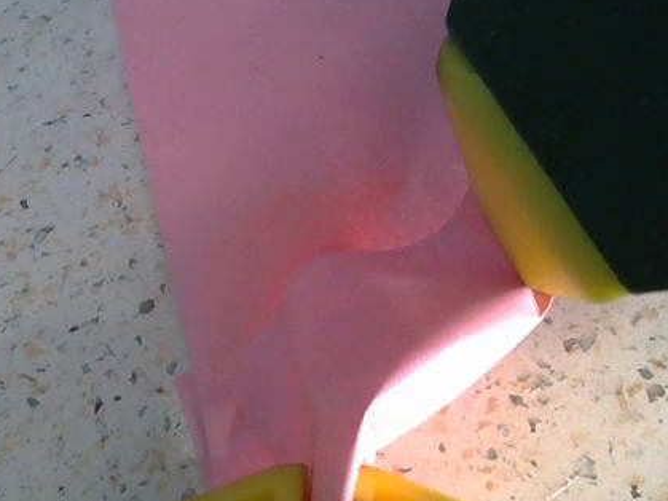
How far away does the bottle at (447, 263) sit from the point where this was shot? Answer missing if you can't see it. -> missing
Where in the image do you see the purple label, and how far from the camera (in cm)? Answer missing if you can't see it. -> missing
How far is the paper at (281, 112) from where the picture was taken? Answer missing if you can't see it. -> I'd estimate 15.1 centimeters.
